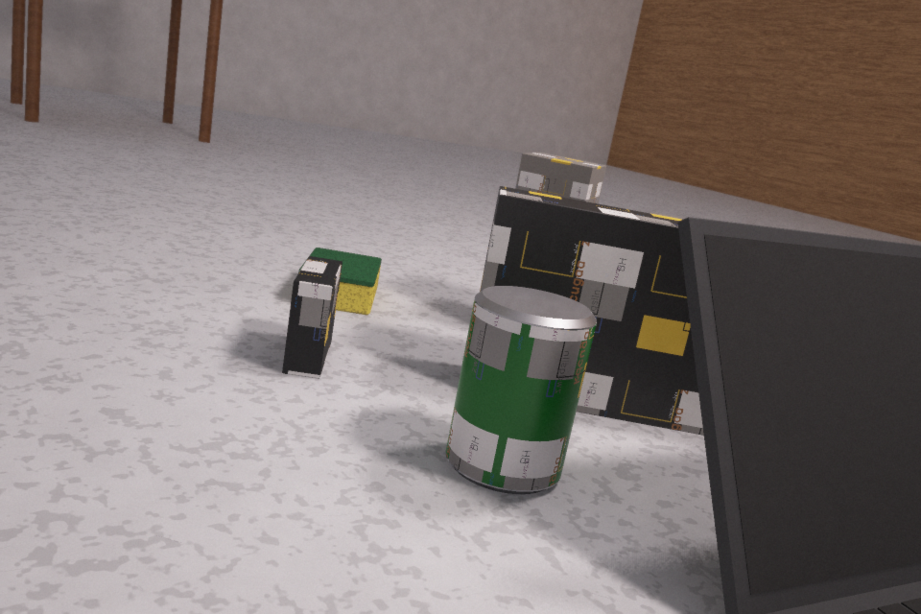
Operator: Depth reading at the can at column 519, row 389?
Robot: ~43.8 centimeters
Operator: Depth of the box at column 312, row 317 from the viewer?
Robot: ~56.5 centimeters
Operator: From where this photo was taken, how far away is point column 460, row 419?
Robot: ~46.4 centimeters
